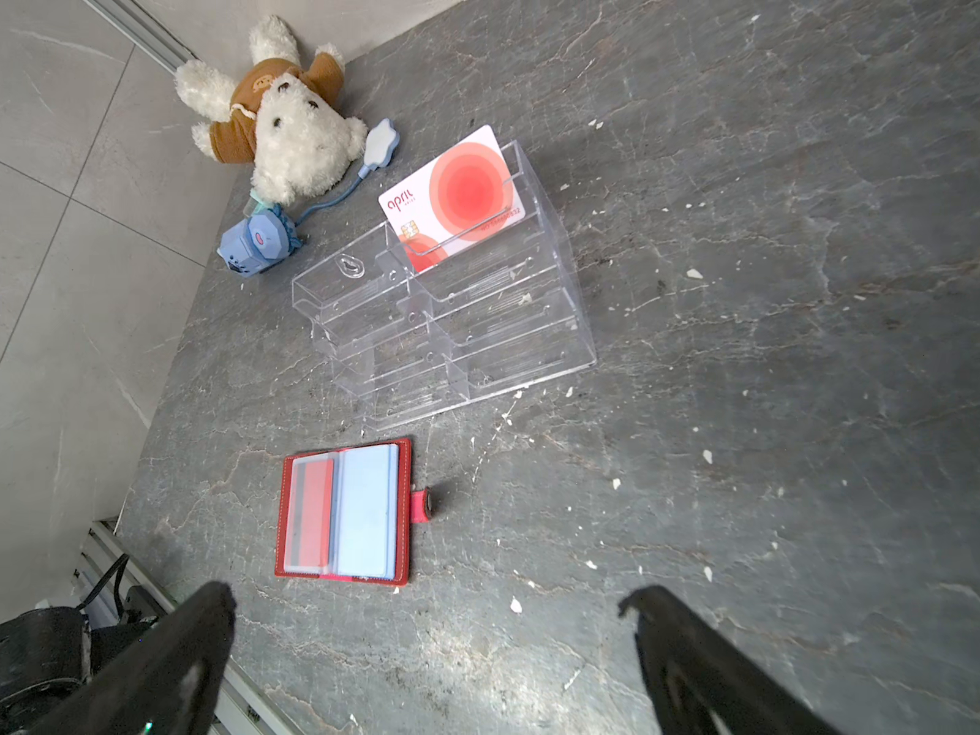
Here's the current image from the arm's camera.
**If I slice the image with a vertical cut through the gripper, which piece, right or left, would not contain the red credit card at pixel (312,509)?**
right

**If y increases upward from the bottom of the image, is the y of the orange-red circle at pixel (456,190) minus the y of the red credit card at pixel (312,509) positive or negative?**
positive

